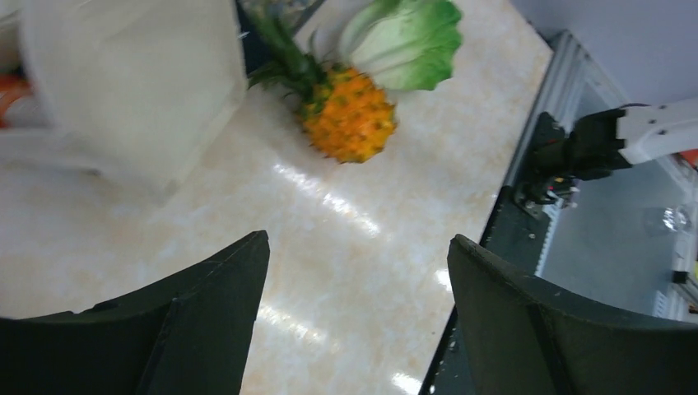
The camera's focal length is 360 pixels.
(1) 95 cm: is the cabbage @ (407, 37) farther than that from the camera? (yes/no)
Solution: no
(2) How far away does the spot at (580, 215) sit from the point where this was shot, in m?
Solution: around 0.660 m
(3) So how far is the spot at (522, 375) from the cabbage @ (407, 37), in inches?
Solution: around 16.3 in
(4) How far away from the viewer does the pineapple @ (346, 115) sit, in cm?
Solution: around 36.2 cm
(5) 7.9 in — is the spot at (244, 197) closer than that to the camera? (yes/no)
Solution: no
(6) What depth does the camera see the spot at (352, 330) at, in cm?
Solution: around 43.4 cm
